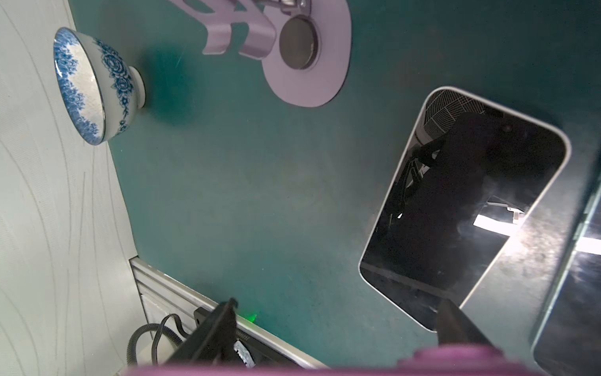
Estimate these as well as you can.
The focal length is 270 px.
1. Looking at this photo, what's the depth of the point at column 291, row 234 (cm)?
26.1 cm
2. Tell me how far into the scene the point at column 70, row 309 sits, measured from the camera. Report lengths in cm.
52.1 cm
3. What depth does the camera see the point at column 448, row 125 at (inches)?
5.5 in
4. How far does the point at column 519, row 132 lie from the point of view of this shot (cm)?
11.9 cm
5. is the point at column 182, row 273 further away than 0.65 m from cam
nope
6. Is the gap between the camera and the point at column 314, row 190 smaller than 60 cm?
yep
